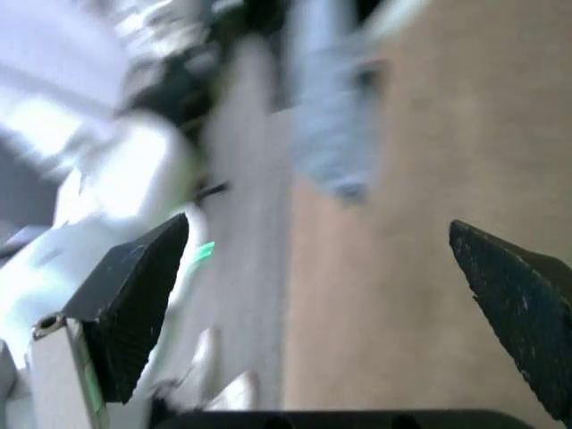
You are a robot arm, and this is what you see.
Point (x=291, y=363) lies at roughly 695 mm from the camera.
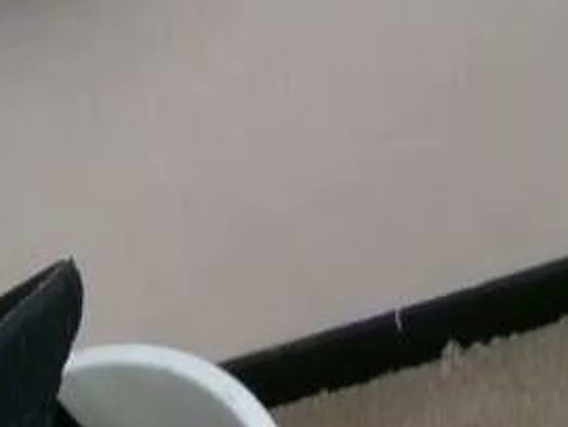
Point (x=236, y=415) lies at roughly 291 mm from the camera.
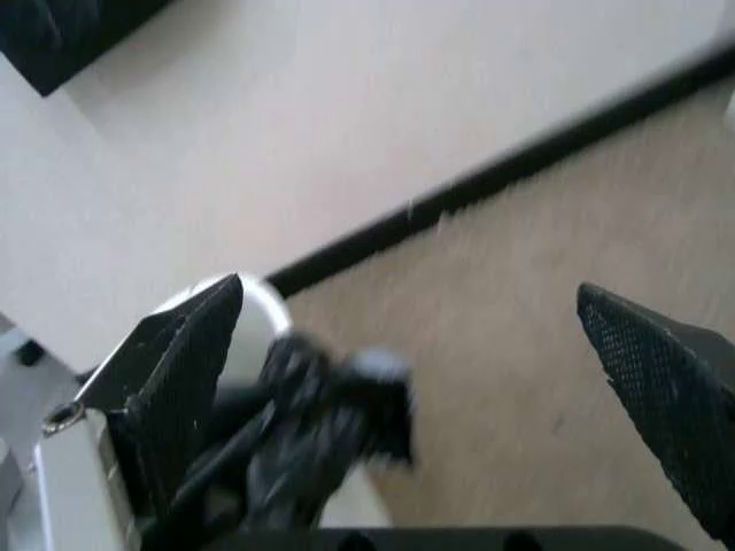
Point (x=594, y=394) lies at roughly 411 mm from the camera.
